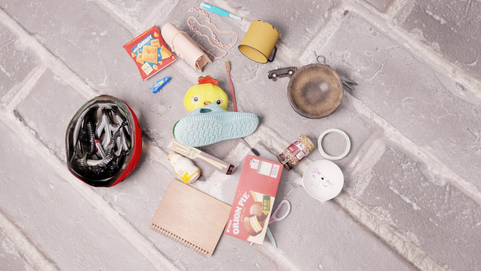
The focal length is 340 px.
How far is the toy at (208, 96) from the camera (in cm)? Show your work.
Opposite edges: (183, 99), (228, 99)
Physical size ≈ 13.6 cm
Size in pixels = 228 - 183 = 45 px
Depth = focal length · physical size / size in pixels = 340 · 13.6 / 45 = 102.8 cm
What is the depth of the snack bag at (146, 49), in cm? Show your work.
Opposite edges: (139, 35), (161, 70)
Physical size ≈ 13.4 cm
Size in pixels = √((161 - 139)² + (70 - 35)²) = 41 px
Depth = focal length · physical size / size in pixels = 340 · 13.4 / 41 = 111.1 cm
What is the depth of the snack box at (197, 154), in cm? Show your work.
Opposite edges: (169, 142), (233, 171)
Physical size ≈ 20.7 cm
Size in pixels = √((233 - 169)² + (171 - 142)²) = 70 px
Depth = focal length · physical size / size in pixels = 340 · 20.7 / 70 = 100.5 cm
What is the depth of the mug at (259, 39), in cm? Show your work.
Opposite edges: (271, 24), (251, 59)
Physical size ≈ 12.4 cm
Size in pixels = √((271 - 251)² + (59 - 24)²) = 40 px
Depth = focal length · physical size / size in pixels = 340 · 12.4 / 40 = 105.4 cm
